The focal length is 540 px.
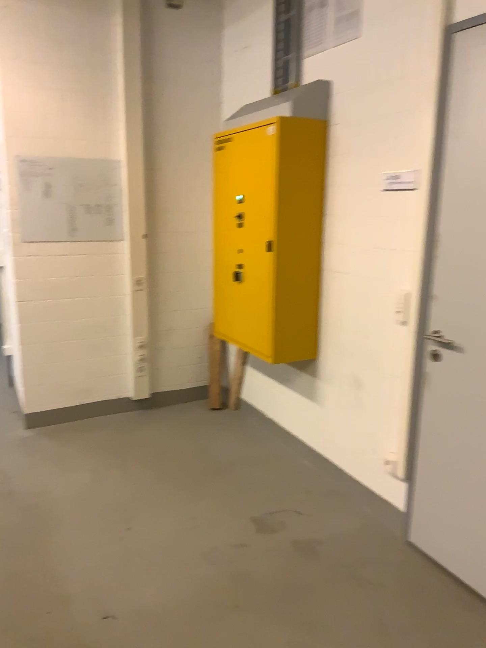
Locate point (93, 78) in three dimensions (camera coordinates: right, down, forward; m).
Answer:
(-0.97, -1.55, 3.51)

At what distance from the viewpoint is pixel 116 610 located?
2.08 meters

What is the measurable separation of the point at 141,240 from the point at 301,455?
183 centimetres

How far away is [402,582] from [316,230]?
1753 millimetres

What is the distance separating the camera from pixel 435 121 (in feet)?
7.25

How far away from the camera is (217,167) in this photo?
135 inches

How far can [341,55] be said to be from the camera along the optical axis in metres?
2.72

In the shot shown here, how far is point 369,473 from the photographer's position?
9.21ft

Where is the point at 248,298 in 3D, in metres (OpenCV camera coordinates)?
(0.04, -0.11, 3.18)

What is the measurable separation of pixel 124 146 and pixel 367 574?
9.60 ft

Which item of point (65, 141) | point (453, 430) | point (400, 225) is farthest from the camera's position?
point (65, 141)

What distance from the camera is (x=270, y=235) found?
2869 millimetres

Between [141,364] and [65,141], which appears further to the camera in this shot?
[141,364]

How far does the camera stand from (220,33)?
3.85 meters

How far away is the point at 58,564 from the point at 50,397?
163 centimetres

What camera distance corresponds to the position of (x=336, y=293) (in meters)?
2.92

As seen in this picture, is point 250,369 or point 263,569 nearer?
point 263,569

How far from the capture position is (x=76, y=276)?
3705 millimetres

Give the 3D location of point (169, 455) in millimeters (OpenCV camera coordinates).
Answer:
(-451, 865, 3359)

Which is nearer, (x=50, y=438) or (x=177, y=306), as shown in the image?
(x=50, y=438)

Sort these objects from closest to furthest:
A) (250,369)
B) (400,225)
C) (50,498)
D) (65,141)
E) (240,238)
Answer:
(400,225) < (50,498) < (240,238) < (65,141) < (250,369)

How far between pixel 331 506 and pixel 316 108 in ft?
6.82

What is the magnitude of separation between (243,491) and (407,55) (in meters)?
2.29
